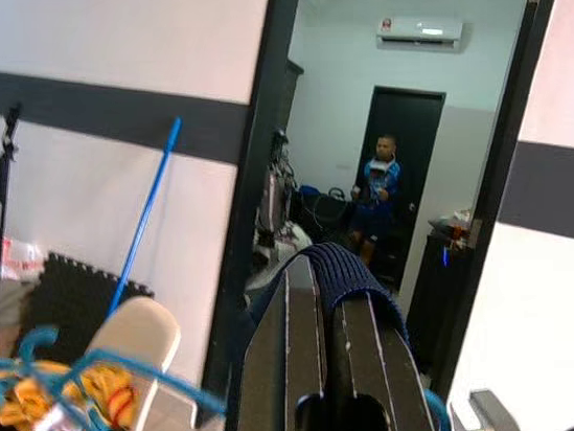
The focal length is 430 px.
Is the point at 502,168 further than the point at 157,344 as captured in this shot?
Yes

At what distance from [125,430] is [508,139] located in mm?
1110

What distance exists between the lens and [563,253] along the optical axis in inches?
41.90

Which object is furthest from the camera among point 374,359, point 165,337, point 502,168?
point 502,168

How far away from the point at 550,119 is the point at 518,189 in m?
0.186

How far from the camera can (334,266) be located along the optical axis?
92mm

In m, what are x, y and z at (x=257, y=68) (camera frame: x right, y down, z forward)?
(-0.086, -0.430, 1.242)

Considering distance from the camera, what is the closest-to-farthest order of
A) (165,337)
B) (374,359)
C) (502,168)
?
(374,359) < (165,337) < (502,168)

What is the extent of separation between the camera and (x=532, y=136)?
1.060 m

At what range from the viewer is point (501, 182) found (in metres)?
1.116

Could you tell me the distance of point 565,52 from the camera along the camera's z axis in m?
1.019

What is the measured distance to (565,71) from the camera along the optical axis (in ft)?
3.348

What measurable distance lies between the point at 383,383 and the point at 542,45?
48.70 inches

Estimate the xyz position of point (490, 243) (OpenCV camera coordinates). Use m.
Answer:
(0.549, 0.074, 1.143)

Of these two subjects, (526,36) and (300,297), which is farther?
(526,36)

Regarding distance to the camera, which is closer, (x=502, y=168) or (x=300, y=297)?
(x=300, y=297)

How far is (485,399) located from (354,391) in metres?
0.265

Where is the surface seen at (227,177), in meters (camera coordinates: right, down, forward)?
(-0.182, -0.117, 1.303)

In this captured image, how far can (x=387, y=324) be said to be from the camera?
0.259ft

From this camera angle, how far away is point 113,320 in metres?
0.949

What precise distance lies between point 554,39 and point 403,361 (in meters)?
1.234

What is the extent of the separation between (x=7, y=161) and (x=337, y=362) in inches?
51.80

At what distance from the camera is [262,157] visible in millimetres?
1355
